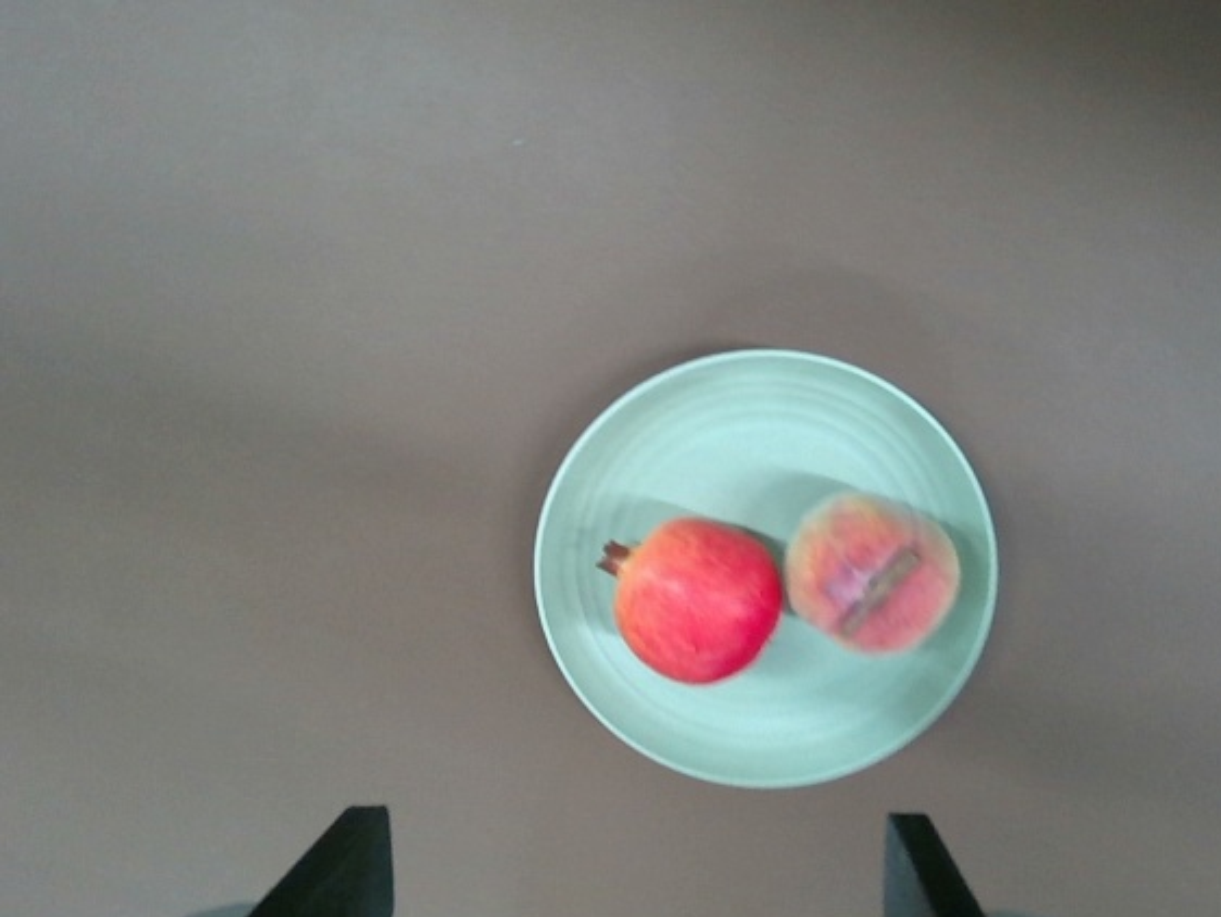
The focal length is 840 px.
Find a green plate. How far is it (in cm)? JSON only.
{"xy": [735, 435], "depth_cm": 41.2}
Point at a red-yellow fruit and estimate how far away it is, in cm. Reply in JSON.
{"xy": [698, 603], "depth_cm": 36.4}
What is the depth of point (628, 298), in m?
0.404
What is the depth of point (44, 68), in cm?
39.3
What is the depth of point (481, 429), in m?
0.424
